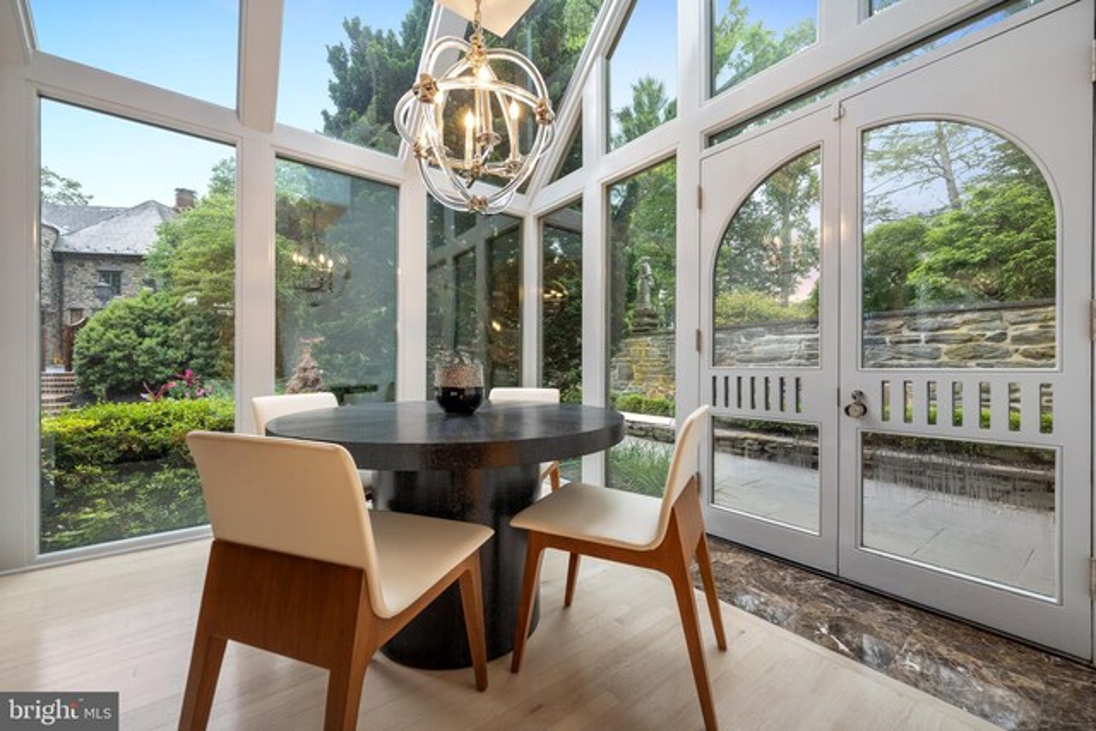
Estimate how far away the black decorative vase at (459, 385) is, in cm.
186.6
